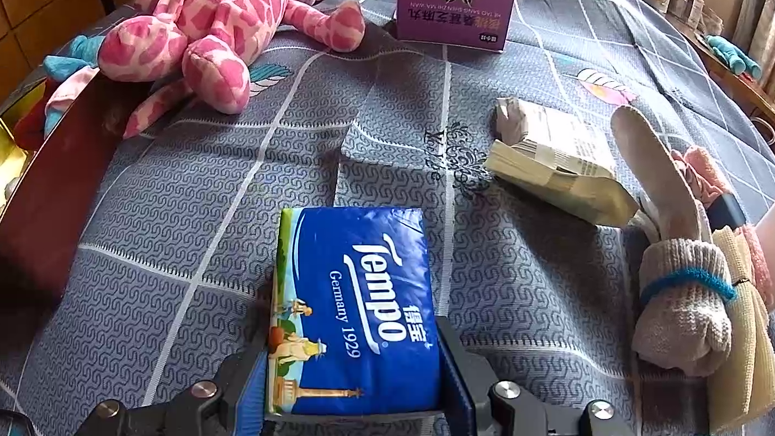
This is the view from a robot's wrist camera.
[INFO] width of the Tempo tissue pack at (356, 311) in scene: 2.0 inches
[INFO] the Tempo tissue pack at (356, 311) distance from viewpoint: 3.9 inches
